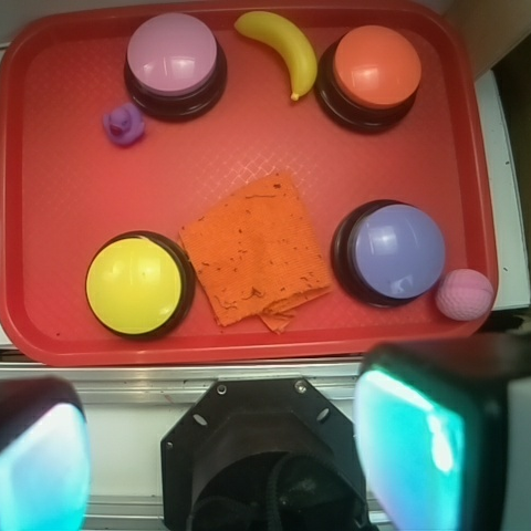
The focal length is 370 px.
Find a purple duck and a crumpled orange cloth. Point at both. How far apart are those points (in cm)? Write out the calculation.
Purple duck: at (122, 124), depth ≈ 29.5 cm
Crumpled orange cloth: at (257, 249), depth ≈ 28.6 cm
Gap across the image ≈ 15.1 cm
Depth gap = 29.5 - 28.6 = 0.9 cm
Distance = sqrt(gap across the image^2 + depth gap^2) = sqrt(15.1^2 + 0.9^2) = 15.1 cm
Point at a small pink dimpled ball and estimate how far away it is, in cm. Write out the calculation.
Pixel: (466, 294)
Opposite edges: (436, 295), (493, 295)
Size in the image = 493 - 436 = 57 px
True size ≈ 4.2 cm
Distance from the camera = focal length * true size / size in the image = 370 * 4.2 / 57 = 27.3 cm
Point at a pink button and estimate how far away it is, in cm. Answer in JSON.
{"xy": [176, 61], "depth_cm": 28.3}
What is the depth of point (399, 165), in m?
0.31
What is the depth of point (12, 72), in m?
0.30
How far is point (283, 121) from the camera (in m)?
0.31
